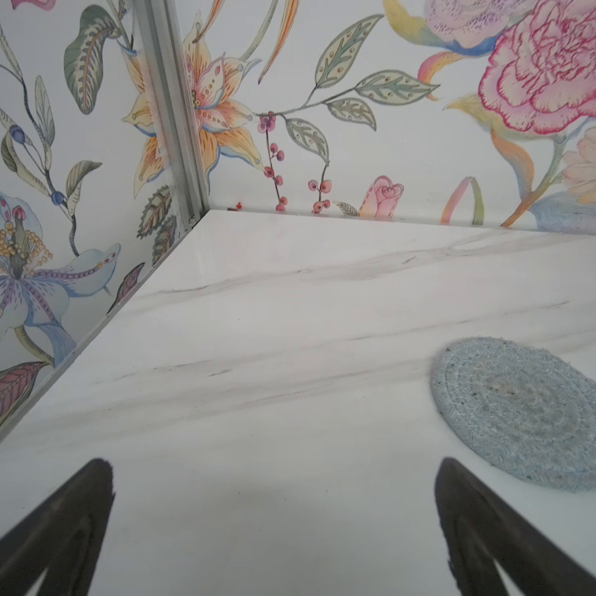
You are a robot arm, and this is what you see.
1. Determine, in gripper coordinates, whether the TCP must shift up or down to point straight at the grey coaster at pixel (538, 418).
down
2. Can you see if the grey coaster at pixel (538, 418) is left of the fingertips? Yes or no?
No
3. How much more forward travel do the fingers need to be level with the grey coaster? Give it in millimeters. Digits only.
92
